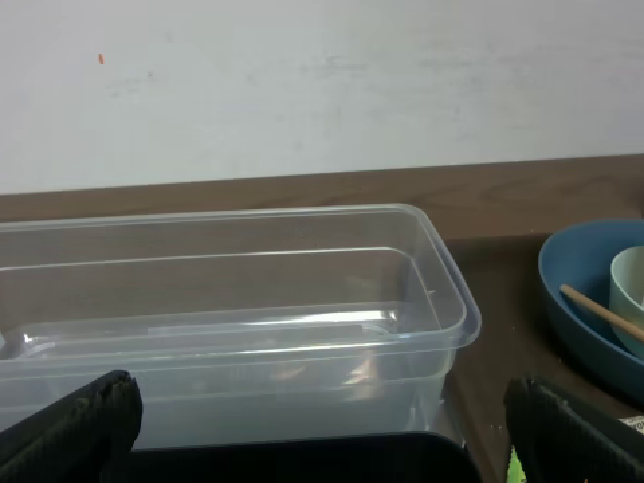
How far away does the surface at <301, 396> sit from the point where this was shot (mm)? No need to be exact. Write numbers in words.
Two hundred sixteen millimetres.
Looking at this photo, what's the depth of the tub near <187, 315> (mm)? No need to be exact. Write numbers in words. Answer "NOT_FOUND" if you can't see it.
Three hundred forty-seven millimetres.
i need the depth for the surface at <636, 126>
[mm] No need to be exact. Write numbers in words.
Six hundred eighteen millimetres.
